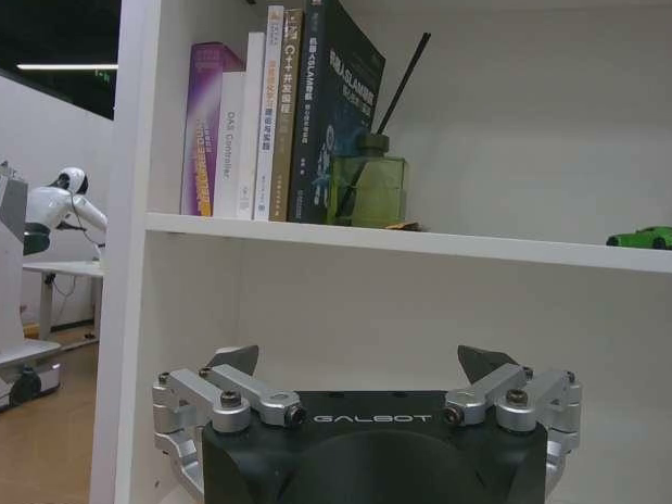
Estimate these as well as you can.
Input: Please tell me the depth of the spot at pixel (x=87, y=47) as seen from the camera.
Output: 599.3 cm
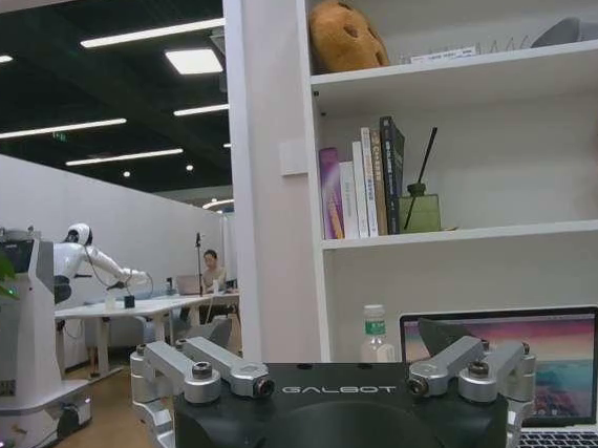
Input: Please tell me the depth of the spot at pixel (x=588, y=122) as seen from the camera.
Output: 97.1 cm
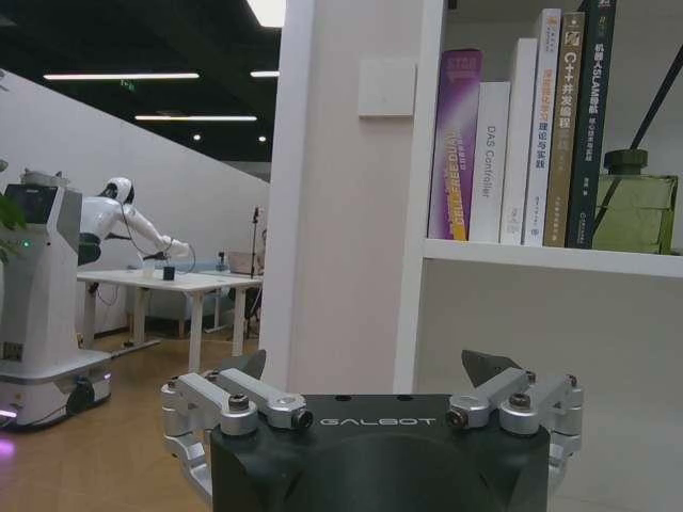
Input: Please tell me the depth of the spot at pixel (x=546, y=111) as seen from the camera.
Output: 40.8 cm
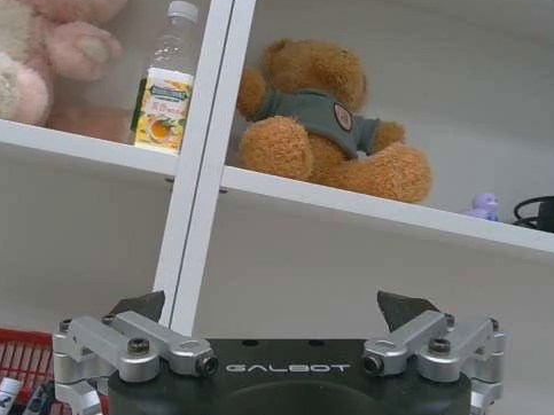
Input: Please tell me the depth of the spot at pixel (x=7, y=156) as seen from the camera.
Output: 48.3 cm
